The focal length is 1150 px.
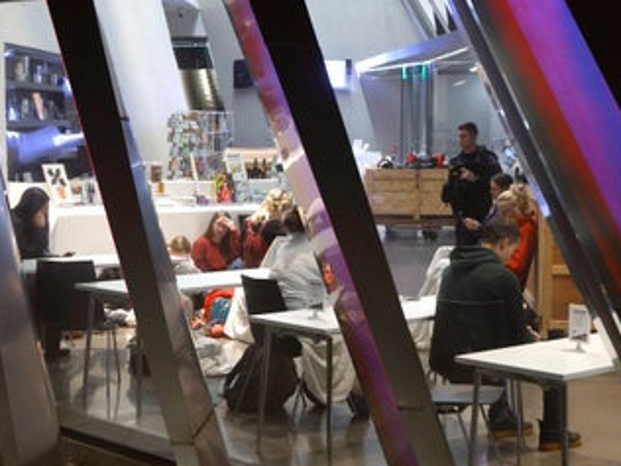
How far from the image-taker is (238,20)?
4068mm

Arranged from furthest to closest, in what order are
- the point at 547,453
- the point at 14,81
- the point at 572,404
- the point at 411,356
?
1. the point at 14,81
2. the point at 572,404
3. the point at 547,453
4. the point at 411,356

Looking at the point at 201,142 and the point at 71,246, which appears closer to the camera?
the point at 71,246

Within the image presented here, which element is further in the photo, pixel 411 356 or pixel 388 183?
pixel 388 183

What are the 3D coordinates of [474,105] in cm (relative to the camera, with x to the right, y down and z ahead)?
(260, -202, 1807)

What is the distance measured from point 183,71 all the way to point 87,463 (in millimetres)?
14727

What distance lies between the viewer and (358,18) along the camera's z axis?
70.5ft

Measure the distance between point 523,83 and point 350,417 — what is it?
391 centimetres

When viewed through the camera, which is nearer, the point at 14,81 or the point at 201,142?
the point at 14,81

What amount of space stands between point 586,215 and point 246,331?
4481mm

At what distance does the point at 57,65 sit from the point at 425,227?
21.3 ft

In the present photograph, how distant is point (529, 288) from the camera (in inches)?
353

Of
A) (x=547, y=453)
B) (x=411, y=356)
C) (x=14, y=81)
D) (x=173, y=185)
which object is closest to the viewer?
(x=411, y=356)

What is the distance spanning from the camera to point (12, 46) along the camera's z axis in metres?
10.3

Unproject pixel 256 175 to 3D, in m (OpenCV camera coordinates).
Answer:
(-0.59, -0.63, 12.96)

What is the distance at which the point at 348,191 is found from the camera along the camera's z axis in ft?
12.2

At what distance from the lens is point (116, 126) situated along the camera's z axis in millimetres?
4641

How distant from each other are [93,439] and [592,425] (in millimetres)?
2870

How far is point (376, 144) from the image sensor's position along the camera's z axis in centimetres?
2117

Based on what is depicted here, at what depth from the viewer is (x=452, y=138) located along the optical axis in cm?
1837

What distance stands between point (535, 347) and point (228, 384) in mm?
2590

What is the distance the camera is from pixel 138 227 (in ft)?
15.3

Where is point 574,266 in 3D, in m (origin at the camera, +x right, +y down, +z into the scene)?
(0.93, 0.12, 3.97)
